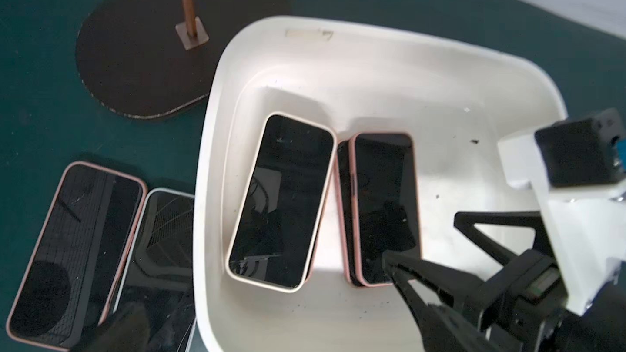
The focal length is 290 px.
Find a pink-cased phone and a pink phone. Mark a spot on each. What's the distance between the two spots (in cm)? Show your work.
Pink-cased phone: at (79, 162), depth ~ 27.4 cm
Pink phone: at (76, 262), depth ~ 26.6 cm
Offset in the image plane ~ 8.5 cm
Depth offset = 27.4 - 26.6 = 0.8 cm
Straight-line distance = sqrt(offset in the image plane**2 + depth offset**2) = sqrt(8.5**2 + 0.8**2) = 8.5 cm
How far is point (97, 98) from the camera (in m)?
0.272
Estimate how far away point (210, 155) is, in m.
0.226
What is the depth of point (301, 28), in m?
0.251
